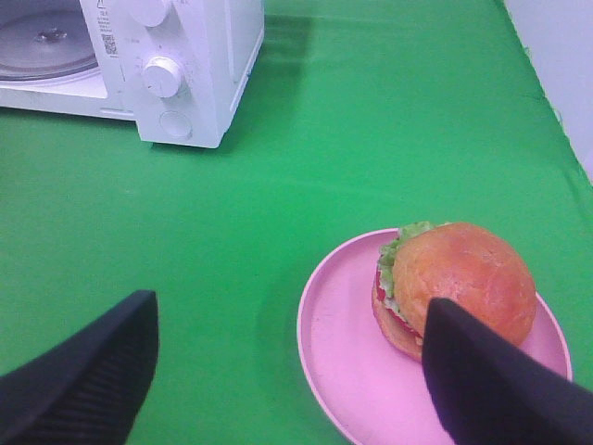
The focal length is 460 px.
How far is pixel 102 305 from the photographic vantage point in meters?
0.402

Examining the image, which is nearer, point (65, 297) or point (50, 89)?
point (65, 297)

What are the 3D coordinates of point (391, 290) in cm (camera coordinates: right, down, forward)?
(6.9, 6.2, 33.9)

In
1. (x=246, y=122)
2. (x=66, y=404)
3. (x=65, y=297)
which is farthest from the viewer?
(x=246, y=122)

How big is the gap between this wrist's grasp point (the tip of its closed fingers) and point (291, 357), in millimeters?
267

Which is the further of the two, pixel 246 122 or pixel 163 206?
pixel 246 122

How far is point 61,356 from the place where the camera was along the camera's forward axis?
8.2 cm

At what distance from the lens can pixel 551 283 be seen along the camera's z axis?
1.411 feet

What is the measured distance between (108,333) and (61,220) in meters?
0.429

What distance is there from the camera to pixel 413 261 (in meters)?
0.328

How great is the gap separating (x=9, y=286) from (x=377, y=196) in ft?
1.192

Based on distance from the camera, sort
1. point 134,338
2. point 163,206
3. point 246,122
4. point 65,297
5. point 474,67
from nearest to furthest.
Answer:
point 134,338
point 65,297
point 163,206
point 246,122
point 474,67

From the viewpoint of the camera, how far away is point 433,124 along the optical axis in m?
0.600

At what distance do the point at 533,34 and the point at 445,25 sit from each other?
0.142 metres

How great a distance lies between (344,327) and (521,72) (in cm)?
52.4

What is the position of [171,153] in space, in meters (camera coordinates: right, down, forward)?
(-0.147, -0.062, 0.547)

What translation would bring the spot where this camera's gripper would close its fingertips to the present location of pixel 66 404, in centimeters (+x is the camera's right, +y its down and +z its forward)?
(-3.4, -0.2, -5.1)

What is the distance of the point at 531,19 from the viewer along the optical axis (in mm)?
730

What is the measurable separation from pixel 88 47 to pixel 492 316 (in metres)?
0.535

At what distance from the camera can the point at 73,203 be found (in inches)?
19.15

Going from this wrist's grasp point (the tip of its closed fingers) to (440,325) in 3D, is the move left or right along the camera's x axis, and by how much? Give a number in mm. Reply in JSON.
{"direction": "right", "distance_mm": 34}

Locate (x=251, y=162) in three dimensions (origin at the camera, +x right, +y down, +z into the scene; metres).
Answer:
(-0.052, -0.050, 0.539)

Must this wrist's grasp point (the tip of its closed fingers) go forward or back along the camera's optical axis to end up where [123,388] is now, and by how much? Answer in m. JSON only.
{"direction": "back", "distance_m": 0.026}

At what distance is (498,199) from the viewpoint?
1.659 feet

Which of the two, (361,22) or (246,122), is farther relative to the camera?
(361,22)

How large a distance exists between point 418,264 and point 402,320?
42 mm

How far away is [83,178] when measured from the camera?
20.22 inches
